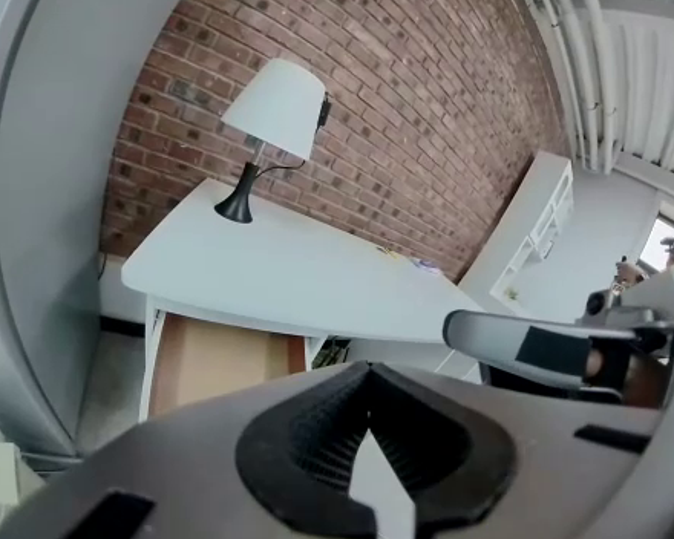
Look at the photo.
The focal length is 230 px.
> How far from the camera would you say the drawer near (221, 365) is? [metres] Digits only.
0.475
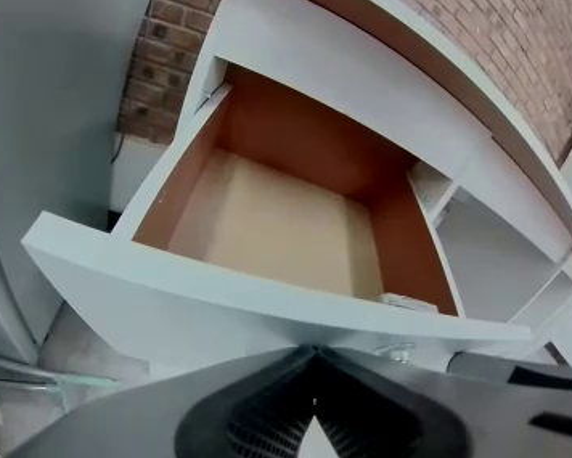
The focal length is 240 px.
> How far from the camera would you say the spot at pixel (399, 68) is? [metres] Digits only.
0.194
